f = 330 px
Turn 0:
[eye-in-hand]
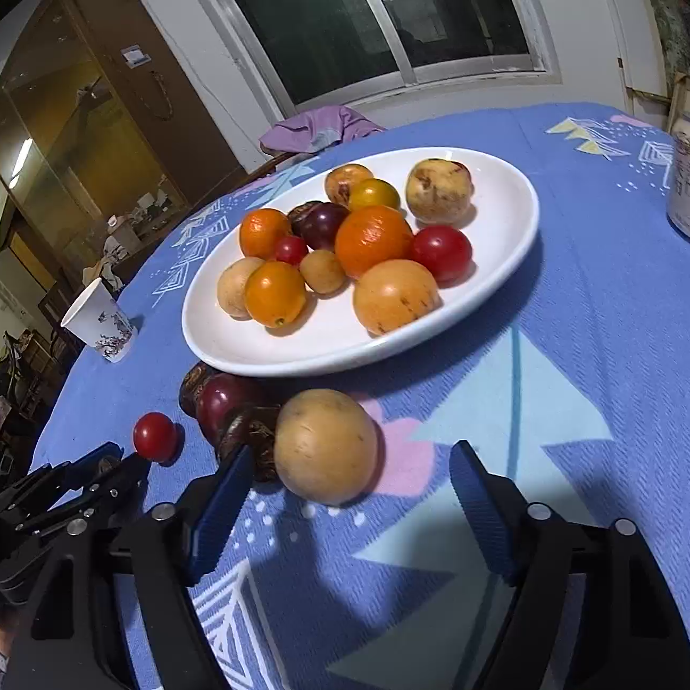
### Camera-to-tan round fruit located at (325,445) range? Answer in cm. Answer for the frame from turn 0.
I'd estimate 10.8 centimeters.

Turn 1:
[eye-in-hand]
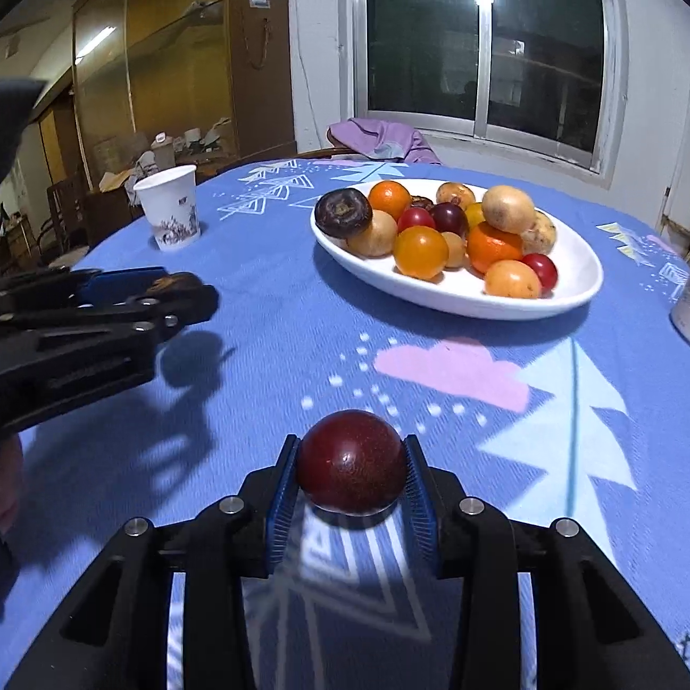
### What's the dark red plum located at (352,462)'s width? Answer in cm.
About 3.7 centimeters.

